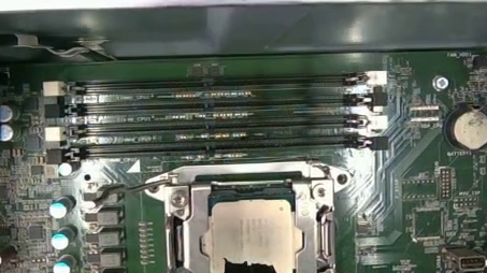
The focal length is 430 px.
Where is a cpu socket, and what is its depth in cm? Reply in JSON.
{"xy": [263, 213], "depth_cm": 20.8}
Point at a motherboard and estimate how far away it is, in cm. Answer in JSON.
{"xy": [101, 188], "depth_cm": 21.0}
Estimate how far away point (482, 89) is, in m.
0.219
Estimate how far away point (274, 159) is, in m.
0.213
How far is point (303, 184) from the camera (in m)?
0.210
